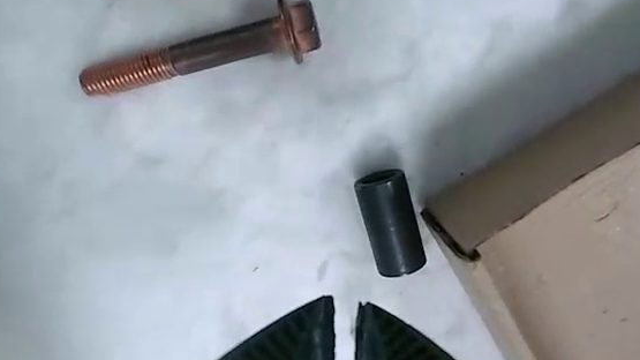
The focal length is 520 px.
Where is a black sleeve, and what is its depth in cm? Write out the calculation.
Position in the image: (389, 224)
Endpoints: (377, 171), (404, 275)
Span in pixels = sqrt((404 - 377)^2 + (275 - 171)^2) = 107 px
True span ≈ 3.6 cm
Depth = focal length * true span / span in pixels = 520 * 3.6 / 107 = 17.5 cm
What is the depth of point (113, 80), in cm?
15.3
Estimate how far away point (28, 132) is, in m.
0.161
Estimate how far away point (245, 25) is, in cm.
15.0
